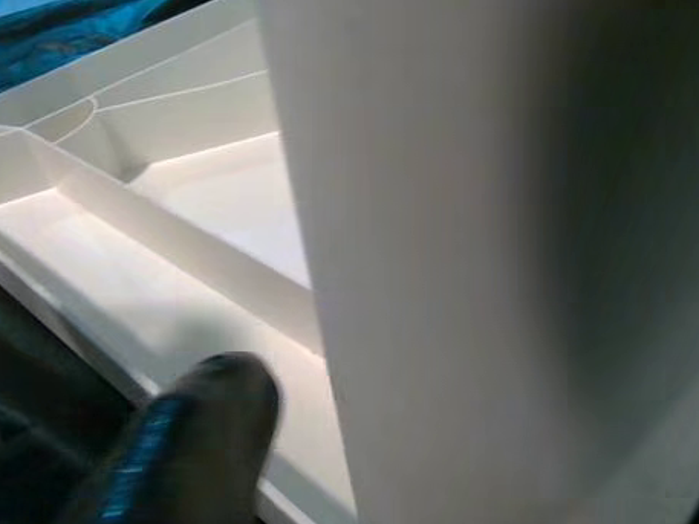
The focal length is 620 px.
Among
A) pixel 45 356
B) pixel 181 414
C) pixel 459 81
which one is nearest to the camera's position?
pixel 459 81

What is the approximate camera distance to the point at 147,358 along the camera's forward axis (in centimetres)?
20.1

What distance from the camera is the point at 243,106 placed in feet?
1.00

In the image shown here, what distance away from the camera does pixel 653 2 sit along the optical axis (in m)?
0.04

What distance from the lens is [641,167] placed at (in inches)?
1.94

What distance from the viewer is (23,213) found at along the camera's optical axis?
0.26 meters

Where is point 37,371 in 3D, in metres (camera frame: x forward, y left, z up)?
(0.197, 0.098, -0.035)

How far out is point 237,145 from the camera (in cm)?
30.3

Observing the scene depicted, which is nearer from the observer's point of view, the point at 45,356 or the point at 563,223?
the point at 563,223

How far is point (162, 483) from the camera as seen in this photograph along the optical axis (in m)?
0.07

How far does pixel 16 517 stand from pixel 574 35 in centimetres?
17.5

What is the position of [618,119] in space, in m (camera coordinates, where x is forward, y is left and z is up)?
(0.046, -0.021, 0.011)

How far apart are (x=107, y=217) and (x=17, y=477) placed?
0.405 ft

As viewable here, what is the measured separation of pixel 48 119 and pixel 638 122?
277mm

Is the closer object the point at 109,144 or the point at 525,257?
the point at 525,257

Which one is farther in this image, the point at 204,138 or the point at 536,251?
the point at 204,138

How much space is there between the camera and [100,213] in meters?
0.26

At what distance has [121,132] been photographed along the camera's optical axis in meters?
0.28

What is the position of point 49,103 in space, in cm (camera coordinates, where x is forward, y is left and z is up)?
(31.3, 14.8, 7.9)

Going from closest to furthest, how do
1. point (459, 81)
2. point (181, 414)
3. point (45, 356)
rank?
point (459, 81) → point (181, 414) → point (45, 356)

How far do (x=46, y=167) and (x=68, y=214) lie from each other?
2.4 cm

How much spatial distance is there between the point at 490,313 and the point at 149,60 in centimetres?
33.8
